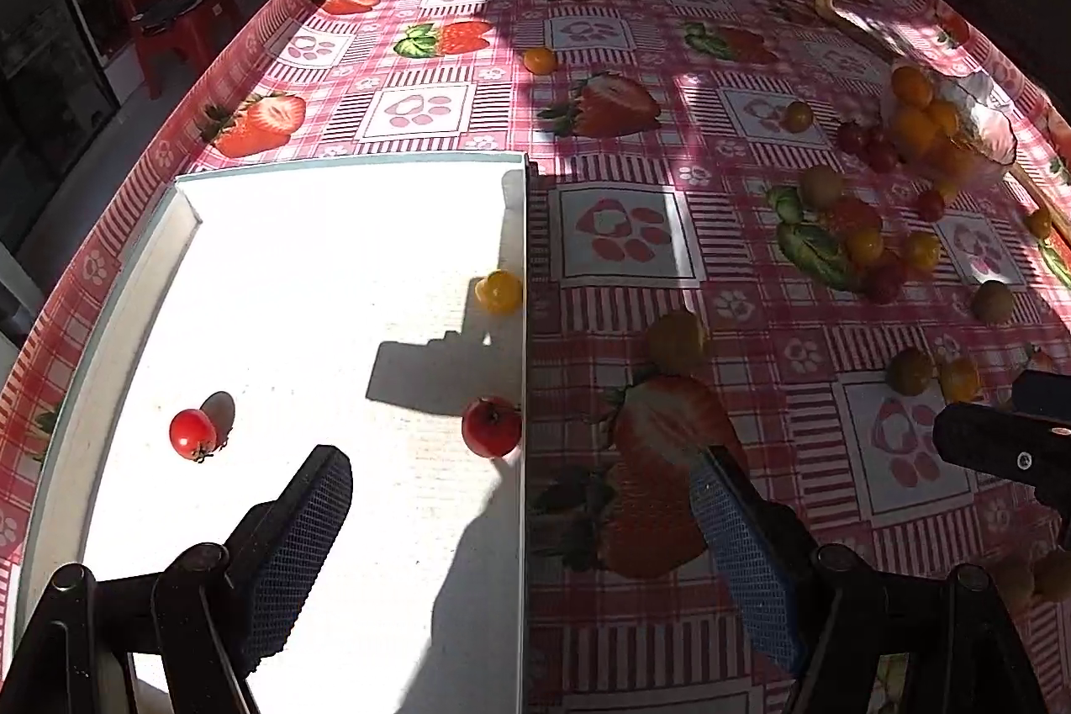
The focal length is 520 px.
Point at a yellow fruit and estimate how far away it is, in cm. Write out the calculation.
Pixel: (675, 342)
Opposite edges: (677, 310), (677, 374)
Apparent span = 374 − 310 = 64 px
Real span ≈ 2.6 cm
Distance = focal length × real span ÷ apparent span = 520 × 2.6 ÷ 64 = 21.1 cm
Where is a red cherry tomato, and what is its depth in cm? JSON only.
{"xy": [194, 437], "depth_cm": 17.6}
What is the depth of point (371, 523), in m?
0.174
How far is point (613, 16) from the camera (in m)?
0.421
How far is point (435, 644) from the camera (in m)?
0.148
